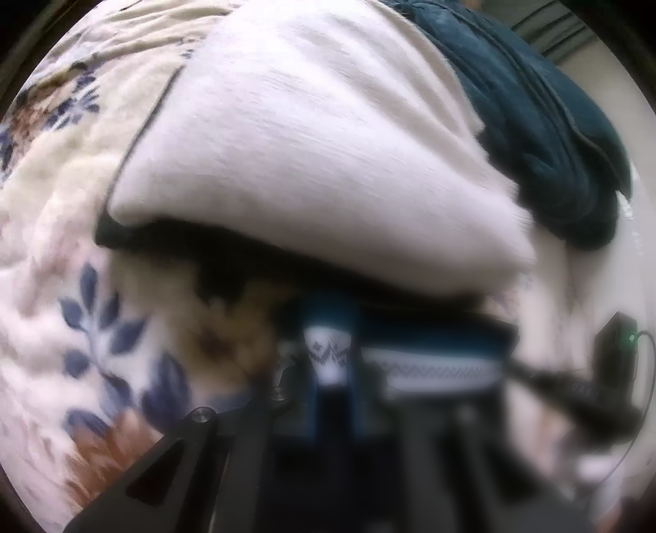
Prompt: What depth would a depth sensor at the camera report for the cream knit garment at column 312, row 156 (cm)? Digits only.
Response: 7.0

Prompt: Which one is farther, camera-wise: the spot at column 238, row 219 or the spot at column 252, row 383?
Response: spot at column 252, row 383

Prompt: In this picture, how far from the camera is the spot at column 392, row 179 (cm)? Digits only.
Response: 8.2

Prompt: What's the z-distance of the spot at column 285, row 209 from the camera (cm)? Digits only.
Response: 7.4

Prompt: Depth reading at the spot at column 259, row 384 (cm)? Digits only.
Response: 11.8

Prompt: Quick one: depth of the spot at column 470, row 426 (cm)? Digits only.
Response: 5.8

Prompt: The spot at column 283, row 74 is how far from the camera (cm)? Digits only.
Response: 6.8

